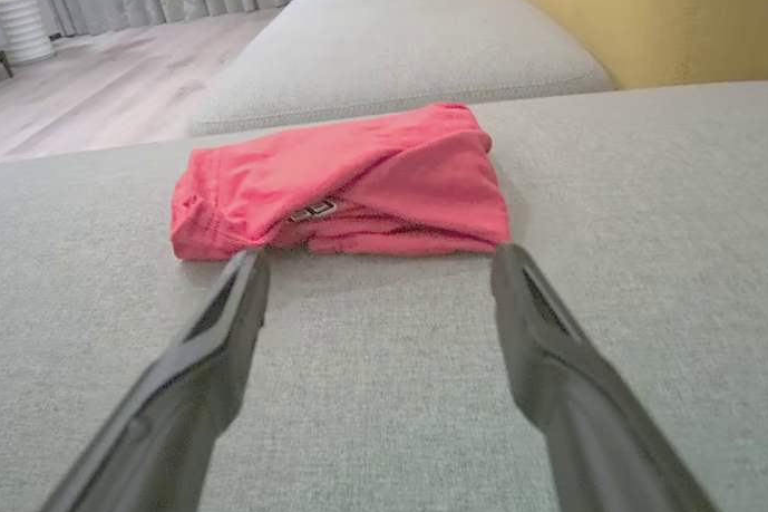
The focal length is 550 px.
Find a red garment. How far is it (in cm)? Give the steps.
Location: (384, 181)
Edge pixels: (174, 194), (495, 176)
Apparent span = √((495 − 174)² + (194 − 176)²) = 322 px
Physical span ≈ 17.0 cm
Depth = focal length × physical span / apparent span = 550 × 17.0 / 322 = 29.0 cm
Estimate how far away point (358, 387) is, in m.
0.220
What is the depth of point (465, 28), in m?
0.788
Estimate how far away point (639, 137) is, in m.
0.369
